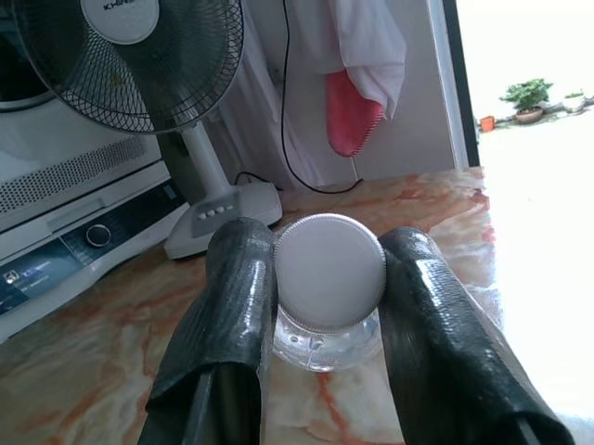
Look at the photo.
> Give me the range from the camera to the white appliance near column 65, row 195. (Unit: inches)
Approximately 29.0 in
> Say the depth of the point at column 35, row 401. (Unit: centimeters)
Approximately 42.5 cm
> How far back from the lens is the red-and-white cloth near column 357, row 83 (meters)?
Approximately 0.688 m
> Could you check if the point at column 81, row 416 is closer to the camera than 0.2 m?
No
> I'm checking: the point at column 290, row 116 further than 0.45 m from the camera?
Yes
